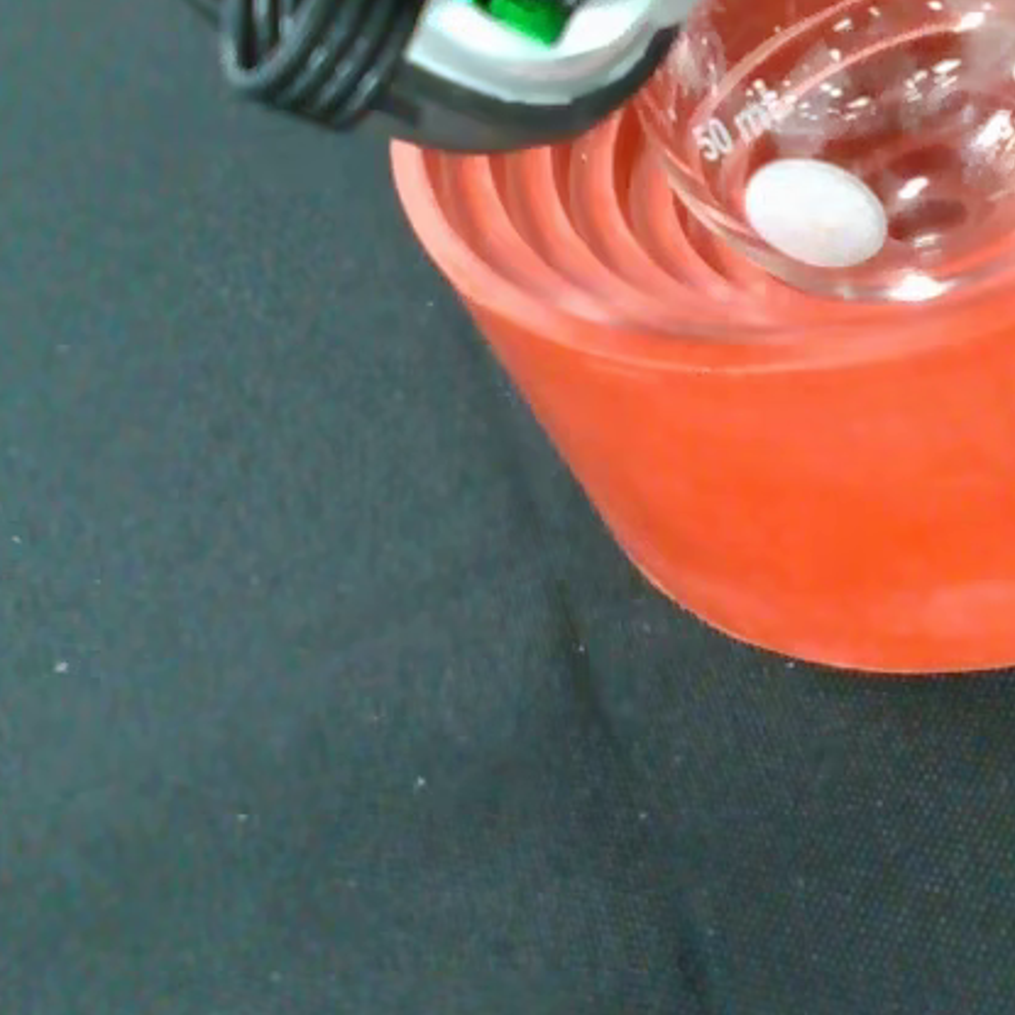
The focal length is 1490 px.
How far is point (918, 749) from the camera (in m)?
0.149
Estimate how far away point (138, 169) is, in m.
0.245
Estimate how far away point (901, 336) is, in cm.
11.1
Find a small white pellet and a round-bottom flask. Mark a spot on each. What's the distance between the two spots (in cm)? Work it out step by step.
Small white pellet: pixel (815, 211), depth ≈ 14.0 cm
Round-bottom flask: pixel (918, 99), depth ≈ 14.0 cm
Gap across the image ≈ 1.4 cm
Depth gap = 14.0 - 14.0 = 0.0 cm
Straight-line distance = √(gap across the image² + depth gap²) = √(1.4² + 0.0²) = 1.4 cm
